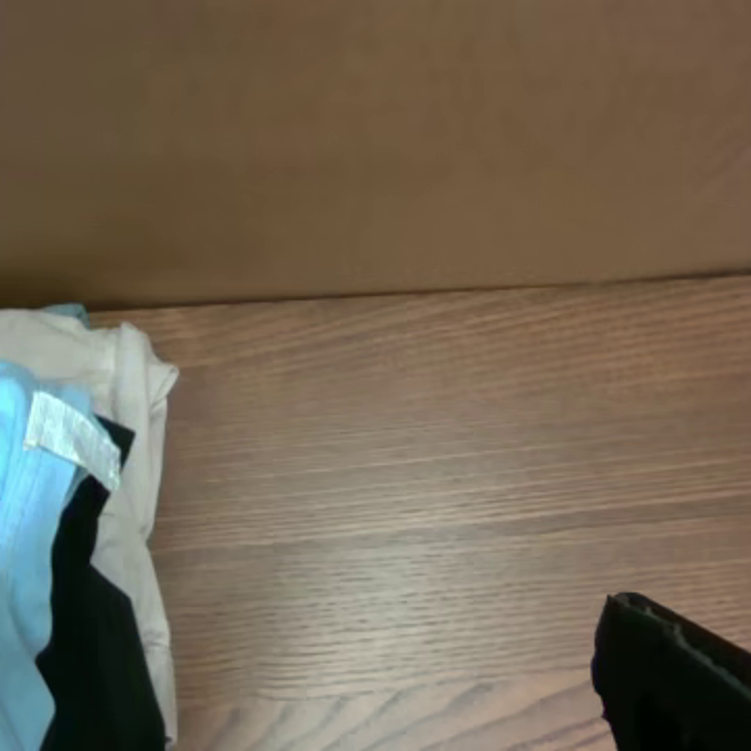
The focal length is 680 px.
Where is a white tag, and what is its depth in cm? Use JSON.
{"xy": [67, 434], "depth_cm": 27.7}
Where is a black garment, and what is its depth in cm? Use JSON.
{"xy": [90, 664], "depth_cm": 28.4}
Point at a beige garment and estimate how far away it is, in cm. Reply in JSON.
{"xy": [103, 361], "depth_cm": 38.4}
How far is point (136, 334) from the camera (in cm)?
40.0
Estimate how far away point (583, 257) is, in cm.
45.5
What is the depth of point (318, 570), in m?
0.41
